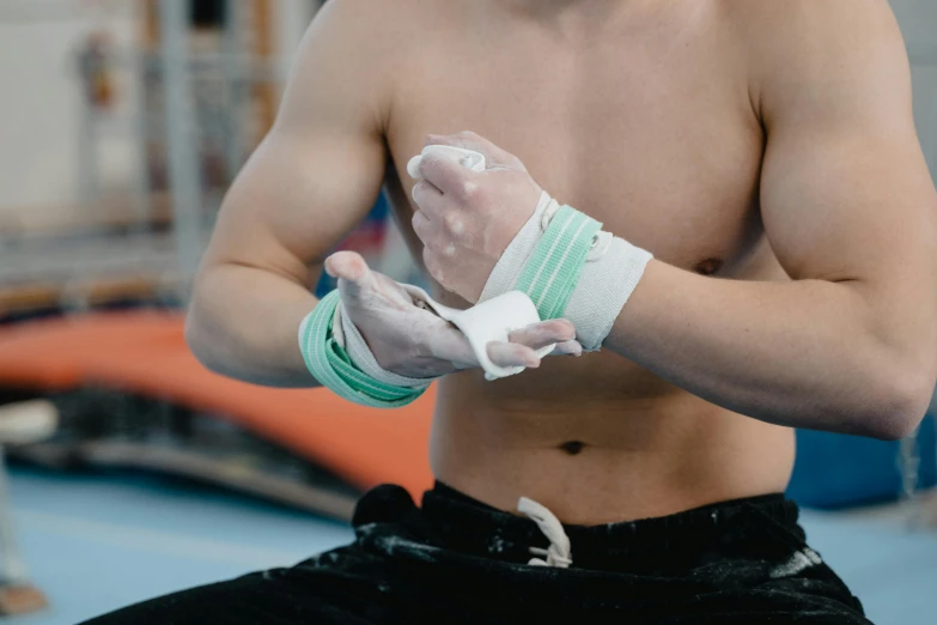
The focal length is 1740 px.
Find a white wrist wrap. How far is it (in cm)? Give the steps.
Pixel: (591, 283)
Opposite edges: (507, 248), (630, 296)
Size in the image = √((630 − 507)² + (296 − 248)²) = 132 px
Real size ≈ 9.4 cm
Depth = focal length × real size / size in the image = 1740 × 9.4 / 132 = 123.9 cm
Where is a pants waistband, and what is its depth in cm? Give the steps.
Pixel: (588, 540)
Opposite edges: (354, 522), (803, 536)
Size in the image = √((803 − 354)² + (536 − 522)²) = 449 px
Real size ≈ 36.2 cm
Depth = focal length × real size / size in the image = 1740 × 36.2 / 449 = 140.3 cm
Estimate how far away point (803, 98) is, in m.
1.329
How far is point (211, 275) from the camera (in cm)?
149.9
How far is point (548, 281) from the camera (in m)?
1.247
